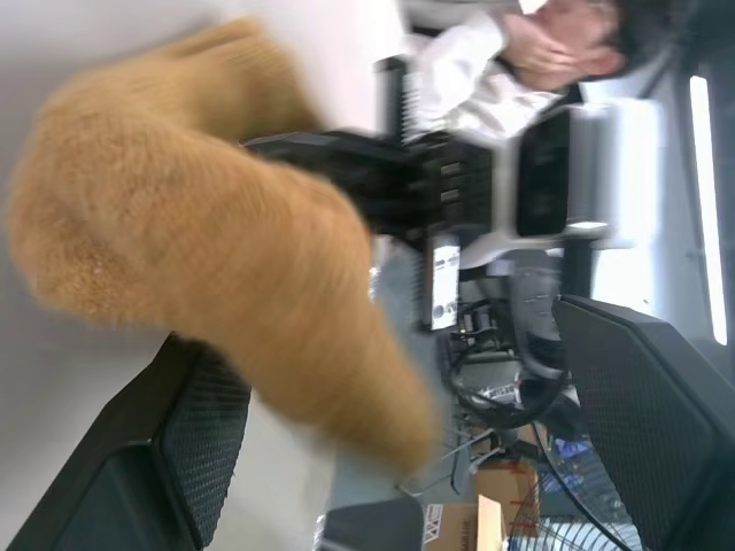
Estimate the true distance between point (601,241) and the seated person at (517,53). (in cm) 89.7 cm
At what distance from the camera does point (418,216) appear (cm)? 16.9 cm
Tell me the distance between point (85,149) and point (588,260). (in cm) 13.3 cm
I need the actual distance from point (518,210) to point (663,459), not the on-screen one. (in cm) 11.0 cm
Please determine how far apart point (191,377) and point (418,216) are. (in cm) 12.0 cm
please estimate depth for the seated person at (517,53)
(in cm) 88.3 cm
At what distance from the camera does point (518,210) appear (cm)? 16.0 cm
